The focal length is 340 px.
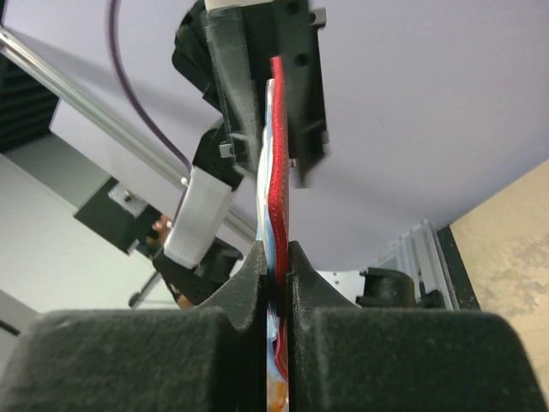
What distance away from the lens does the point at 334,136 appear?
0.658 meters

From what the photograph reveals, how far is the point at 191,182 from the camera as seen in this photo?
1.269 feet

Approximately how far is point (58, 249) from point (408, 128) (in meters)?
2.826

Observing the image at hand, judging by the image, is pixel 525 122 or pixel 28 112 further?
pixel 28 112

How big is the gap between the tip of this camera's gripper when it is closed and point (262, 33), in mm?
146

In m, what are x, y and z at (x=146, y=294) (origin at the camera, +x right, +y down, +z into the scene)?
(-0.472, 0.296, 1.180)

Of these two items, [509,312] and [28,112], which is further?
[28,112]

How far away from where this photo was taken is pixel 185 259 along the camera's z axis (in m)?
0.475

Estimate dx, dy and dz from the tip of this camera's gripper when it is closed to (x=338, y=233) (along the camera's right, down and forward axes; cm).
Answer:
(13.5, 3.8, 63.0)

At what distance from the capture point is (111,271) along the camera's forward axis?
274.1cm

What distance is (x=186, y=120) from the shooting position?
0.705 m

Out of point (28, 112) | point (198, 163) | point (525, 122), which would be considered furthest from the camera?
point (28, 112)

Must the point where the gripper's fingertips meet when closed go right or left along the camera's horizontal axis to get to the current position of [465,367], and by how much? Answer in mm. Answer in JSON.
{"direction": "right", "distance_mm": 18}

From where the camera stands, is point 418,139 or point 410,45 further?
point 418,139

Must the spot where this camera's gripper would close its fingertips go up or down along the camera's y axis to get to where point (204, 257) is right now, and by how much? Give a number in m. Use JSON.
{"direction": "down", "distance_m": 0.056}

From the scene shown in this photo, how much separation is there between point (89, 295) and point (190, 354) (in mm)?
2964

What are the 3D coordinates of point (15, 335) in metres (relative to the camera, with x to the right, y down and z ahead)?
(-1.895, 0.893, 2.384)

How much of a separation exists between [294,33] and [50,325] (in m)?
0.214

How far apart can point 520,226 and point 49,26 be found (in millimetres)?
920

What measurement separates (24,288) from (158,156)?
2278 mm

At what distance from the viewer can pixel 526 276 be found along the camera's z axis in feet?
1.476

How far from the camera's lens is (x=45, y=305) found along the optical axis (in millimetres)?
2333

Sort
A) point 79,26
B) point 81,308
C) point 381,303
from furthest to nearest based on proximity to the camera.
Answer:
point 81,308 → point 79,26 → point 381,303

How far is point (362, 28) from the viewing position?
55.0 centimetres

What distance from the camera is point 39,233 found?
257.9 cm

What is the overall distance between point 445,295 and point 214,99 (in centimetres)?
47.0

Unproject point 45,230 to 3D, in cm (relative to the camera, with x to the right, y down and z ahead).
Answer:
(-184.7, 15.7, 262.3)
